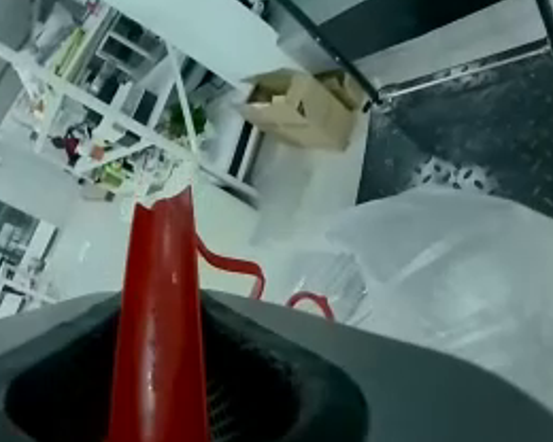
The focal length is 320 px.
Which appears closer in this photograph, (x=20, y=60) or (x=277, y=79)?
(x=20, y=60)

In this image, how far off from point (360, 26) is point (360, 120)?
585 mm

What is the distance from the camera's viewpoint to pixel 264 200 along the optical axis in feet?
4.94

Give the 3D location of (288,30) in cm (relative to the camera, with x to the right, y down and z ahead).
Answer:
(9.7, -83.2, 130.7)

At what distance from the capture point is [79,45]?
0.92 m

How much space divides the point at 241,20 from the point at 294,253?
0.99 metres

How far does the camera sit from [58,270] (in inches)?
159.90

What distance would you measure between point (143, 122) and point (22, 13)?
39.69 inches

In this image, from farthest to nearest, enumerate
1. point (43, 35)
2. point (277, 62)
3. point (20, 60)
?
point (277, 62), point (43, 35), point (20, 60)

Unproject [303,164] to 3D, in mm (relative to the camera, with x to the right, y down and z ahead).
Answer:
(119, -237, 1415)

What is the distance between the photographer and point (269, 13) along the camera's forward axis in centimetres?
150.1

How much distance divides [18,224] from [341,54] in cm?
621.4

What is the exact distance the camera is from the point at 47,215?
4.72 meters

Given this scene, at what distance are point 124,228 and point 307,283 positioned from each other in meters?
2.15

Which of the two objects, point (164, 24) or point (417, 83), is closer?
point (417, 83)

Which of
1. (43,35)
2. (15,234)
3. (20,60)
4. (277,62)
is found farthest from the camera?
(15,234)

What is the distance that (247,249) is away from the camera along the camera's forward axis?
1465mm

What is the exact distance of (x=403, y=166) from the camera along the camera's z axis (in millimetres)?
876

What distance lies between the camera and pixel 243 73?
1.34 m

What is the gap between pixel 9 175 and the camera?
4.12 meters

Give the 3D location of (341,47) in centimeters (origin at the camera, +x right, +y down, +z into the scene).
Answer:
(18.8, -42.6, 76.9)

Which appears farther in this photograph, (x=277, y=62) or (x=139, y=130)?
(x=277, y=62)

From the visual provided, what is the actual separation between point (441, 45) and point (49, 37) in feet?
5.11
